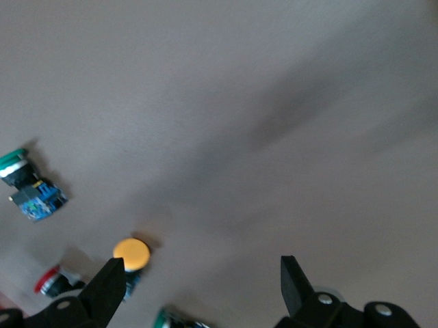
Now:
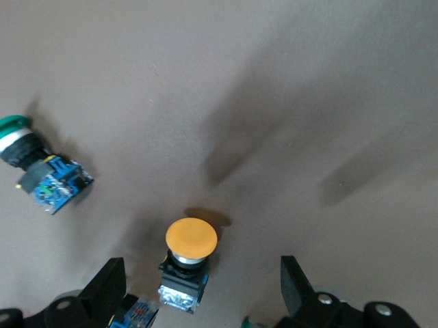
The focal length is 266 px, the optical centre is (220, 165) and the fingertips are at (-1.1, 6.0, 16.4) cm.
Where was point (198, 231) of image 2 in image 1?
[136, 250]
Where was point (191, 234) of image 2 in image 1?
[131, 252]
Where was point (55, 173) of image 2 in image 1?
[41, 195]
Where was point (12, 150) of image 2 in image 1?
[12, 176]
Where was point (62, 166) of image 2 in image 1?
[47, 190]
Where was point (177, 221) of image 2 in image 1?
[123, 241]
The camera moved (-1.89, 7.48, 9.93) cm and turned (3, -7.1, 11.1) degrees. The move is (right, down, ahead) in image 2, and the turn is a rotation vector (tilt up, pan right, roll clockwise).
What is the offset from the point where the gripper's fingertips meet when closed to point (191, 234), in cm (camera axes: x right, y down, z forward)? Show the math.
In image 1: (131, 252)
Lens distortion: small
With the camera's turn undone = (131, 252) rotated by (-3, 7.1, -11.1) degrees = (184, 277)
Shift in y = 277 - 234 = 43 px
Pixels from centre = 277 - 165 = 112 px
Depth = (focal length × move down - pixels from centre × move ahead) / shift = (266 × 7.48 - 112 × 9.93) / 43 = (1989.68 - 1112.16) / 43 = 877.52 / 43 = 20.4 cm
Right of the camera = (x - centre x) × depth / focal length = (191 - 220) × 20.4 / 266 = -2.2 cm
Down from the camera = (y - centre y) × depth / focal length = (234 - 165) × 20.4 / 266 = 5.3 cm
From the fingertips = (right, down, depth) - fingertips = (-2.2, 5.3, 20.4) - (-1.1, 6.0, 16.4) = (-1.1, -0.7, 4.0) cm
Would the fingertips close on that exact spot? no
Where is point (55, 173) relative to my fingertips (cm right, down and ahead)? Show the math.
In image 1: (41, 195)
Lens distortion: small
With the camera's turn undone = (41, 195) rotated by (-3, 7.1, -11.1) degrees = (93, 236)
Shift in y = 236 - 173 = 63 px
Pixels from centre = 236 - 165 = 71 px
Depth = (focal length × move down - pixels from centre × move ahead) / shift = (266 × 7.48 - 71 × 9.93) / 63 = (1989.68 - 705.03) / 63 = 1284.65 / 63 = 20.4 cm
Right of the camera = (x - centre x) × depth / focal length = (55 - 220) × 20.4 / 266 = -12.7 cm
Down from the camera = (y - centre y) × depth / focal length = (173 - 165) × 20.4 / 266 = 0.6 cm
From the fingertips = (right, down, depth) - fingertips = (-12.7, 0.6, 20.4) - (-1.1, 6.0, 16.4) = (-11.6, -5.4, 4.0) cm
Would the fingertips close on that exact spot? no
